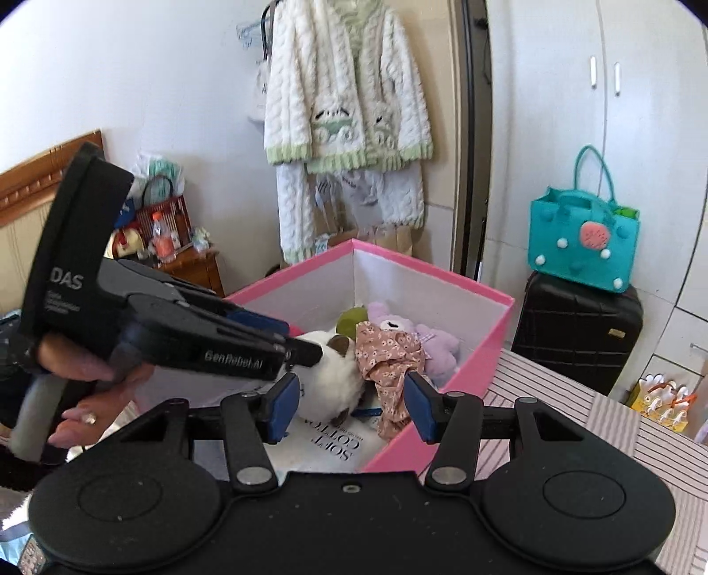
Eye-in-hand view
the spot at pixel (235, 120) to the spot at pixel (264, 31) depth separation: 28.7 centimetres
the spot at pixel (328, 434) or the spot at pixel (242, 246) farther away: the spot at pixel (242, 246)
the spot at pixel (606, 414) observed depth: 27.0 centimetres
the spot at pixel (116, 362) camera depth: 12.8 centimetres
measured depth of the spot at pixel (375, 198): 142.2 centimetres
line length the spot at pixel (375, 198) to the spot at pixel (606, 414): 131.2 centimetres
